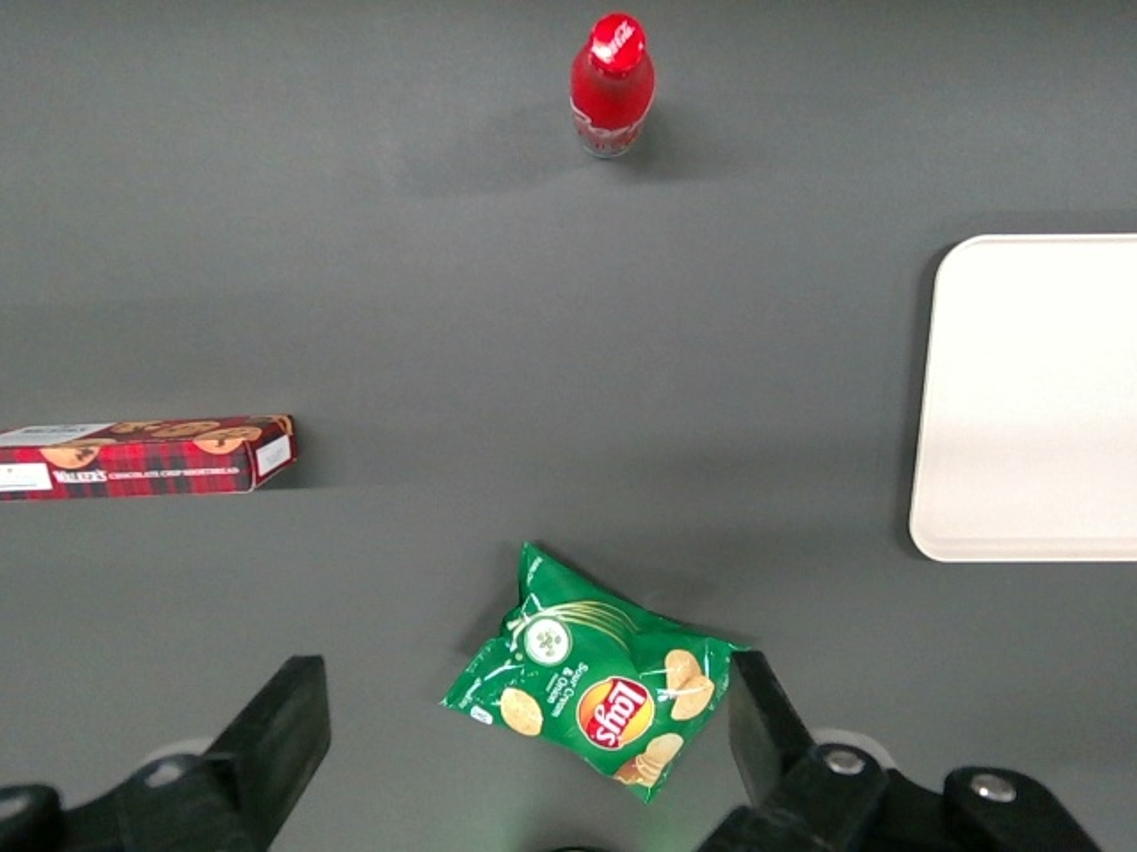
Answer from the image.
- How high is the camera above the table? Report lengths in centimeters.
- roughly 54.7cm
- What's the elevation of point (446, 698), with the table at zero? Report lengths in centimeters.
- roughly 2.1cm
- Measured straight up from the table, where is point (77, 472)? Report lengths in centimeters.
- roughly 8.4cm
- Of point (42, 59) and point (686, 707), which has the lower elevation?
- point (42, 59)
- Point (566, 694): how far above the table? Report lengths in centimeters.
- roughly 5.3cm
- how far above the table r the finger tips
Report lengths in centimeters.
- roughly 40.1cm
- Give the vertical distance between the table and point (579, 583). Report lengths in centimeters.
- roughly 1.8cm
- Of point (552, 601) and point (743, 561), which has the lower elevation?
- point (743, 561)
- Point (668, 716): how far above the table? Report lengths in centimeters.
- roughly 5.5cm
